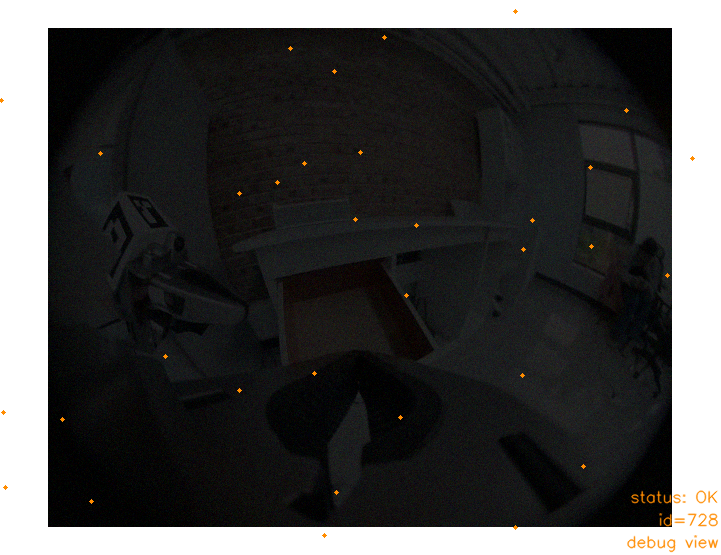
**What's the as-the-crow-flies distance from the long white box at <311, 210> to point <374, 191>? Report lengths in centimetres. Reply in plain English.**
It's about 56.8 centimetres.

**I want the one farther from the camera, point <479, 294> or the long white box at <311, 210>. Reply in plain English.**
It would be point <479, 294>.

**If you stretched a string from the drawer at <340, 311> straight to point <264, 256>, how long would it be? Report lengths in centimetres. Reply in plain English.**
approx 25.2 centimetres

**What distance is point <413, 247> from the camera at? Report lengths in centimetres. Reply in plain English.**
Maybe 39.9 centimetres.

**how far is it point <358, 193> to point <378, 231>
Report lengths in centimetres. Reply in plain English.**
approx 61.5 centimetres

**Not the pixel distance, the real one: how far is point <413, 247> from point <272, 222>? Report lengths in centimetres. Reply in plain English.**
Roughly 71.7 centimetres in a straight line.

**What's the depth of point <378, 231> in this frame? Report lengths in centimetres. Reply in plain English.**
About 33.6 centimetres from the camera.

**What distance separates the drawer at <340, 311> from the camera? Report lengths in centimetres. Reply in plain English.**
About 43.0 centimetres from the camera.

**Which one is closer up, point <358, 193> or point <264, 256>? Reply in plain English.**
Point <264, 256> is closer.

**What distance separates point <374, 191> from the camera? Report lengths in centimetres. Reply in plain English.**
I'd say 82.5 centimetres.

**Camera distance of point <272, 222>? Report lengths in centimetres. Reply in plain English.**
Point <272, 222> sits about 69.0 centimetres away.

